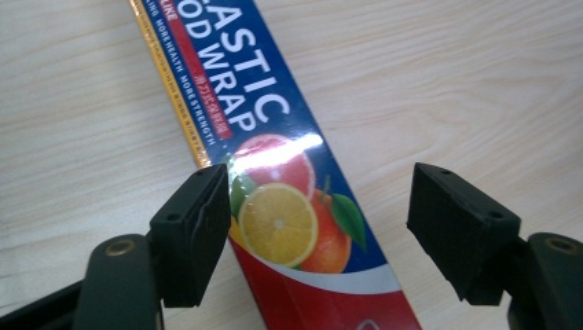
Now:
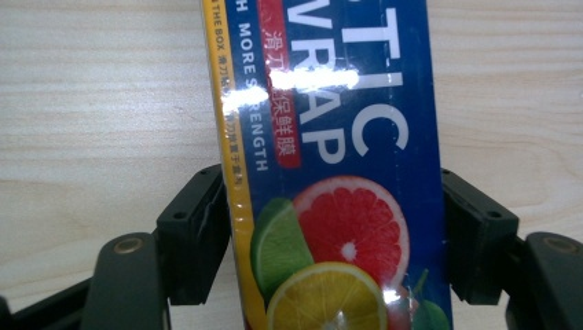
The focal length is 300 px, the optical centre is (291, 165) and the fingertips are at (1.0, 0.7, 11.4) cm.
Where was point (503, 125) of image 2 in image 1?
[382, 104]
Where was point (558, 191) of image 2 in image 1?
[438, 135]
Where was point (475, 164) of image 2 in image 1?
[374, 134]
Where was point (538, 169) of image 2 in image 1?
[418, 125]
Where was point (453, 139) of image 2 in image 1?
[352, 122]
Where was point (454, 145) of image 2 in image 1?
[354, 125]
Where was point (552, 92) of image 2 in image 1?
[404, 76]
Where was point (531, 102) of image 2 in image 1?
[393, 86]
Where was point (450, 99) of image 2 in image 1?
[339, 99]
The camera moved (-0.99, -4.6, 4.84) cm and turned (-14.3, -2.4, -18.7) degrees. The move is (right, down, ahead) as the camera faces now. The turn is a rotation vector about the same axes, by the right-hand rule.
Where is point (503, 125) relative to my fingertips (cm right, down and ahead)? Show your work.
In image 1: (382, 104)
Lens distortion: small
With the camera's turn undone = (382, 104) rotated by (14.3, 2.4, 18.7) degrees = (432, 59)
Shift in x = 432 - 503 = -71 px
Pixels from centre = 432 - 291 = 141 px
Depth = (focal length * move right - pixels from centre * move ahead) / shift = (300 * (-0.99) - 141 * 4.84) / (-71) = (-297 - 682.44) / (-71) = -979.44 / (-71) = 13.8 cm
Right of the camera ~ 9.9 cm
Down from the camera ~ -1.8 cm
Offset = (right, down, depth) - fingertips = (9.9, -1.8, 13.8) - (1.0, 0.7, 11.4) = (8.9, -2.5, 2.4) cm
Is that point where the fingertips would close? no
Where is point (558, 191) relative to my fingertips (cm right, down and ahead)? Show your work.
In image 1: (438, 135)
Lens distortion: small
With the camera's turn undone = (438, 135) rotated by (14.3, 2.4, 18.7) degrees = (474, 111)
Shift in x = 474 - 558 = -84 px
Pixels from centre = 474 - 291 = 183 px
Depth = (focal length * move right - pixels from centre * move ahead) / shift = (300 * (-0.99) - 183 * 4.84) / (-84) = (-297 - 885.72) / (-84) = -1182.72 / (-84) = 14.1 cm
Right of the camera ~ 12.7 cm
Down from the camera ~ 1.3 cm
Offset = (right, down, depth) - fingertips = (12.7, 1.3, 14.1) - (1.0, 0.7, 11.4) = (11.7, 0.6, 2.7) cm
Is that point where the fingertips would close? no
